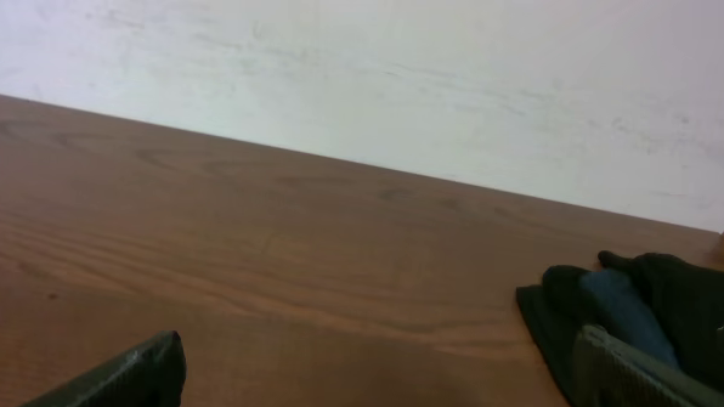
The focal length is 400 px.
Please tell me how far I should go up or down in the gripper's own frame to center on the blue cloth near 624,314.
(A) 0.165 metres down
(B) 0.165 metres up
A
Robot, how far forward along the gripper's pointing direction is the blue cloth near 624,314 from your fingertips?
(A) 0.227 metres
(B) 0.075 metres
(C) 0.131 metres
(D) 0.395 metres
A
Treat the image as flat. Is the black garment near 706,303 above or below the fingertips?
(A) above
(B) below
A
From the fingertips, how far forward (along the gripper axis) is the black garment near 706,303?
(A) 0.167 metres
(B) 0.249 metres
B
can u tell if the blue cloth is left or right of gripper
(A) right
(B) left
A
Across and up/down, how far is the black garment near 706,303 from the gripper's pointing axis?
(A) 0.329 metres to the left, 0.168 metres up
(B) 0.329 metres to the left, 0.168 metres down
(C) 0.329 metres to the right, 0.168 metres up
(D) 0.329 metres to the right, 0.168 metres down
D
